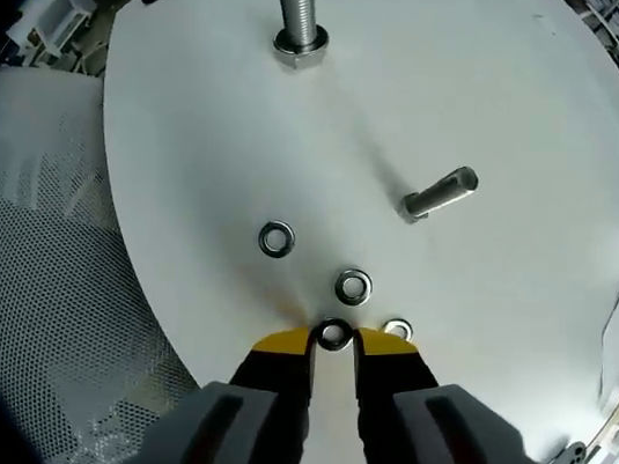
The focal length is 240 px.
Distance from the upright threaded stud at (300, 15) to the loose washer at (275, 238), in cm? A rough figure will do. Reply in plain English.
Straight-line distance, the loose washer at (275, 238) to the upright threaded stud at (300, 15): 13 cm.
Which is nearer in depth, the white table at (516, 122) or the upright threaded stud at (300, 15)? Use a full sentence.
Comparing how far the white table at (516, 122) and the upright threaded stud at (300, 15) are from the camera, the nearer is the upright threaded stud.
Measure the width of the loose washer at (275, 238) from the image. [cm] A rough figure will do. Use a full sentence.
Width-wise, the loose washer at (275, 238) comes in at 2 cm.
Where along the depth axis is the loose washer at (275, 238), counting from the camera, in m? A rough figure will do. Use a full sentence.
Along the camera's viewing axis, the loose washer at (275, 238) is 0.13 m out.
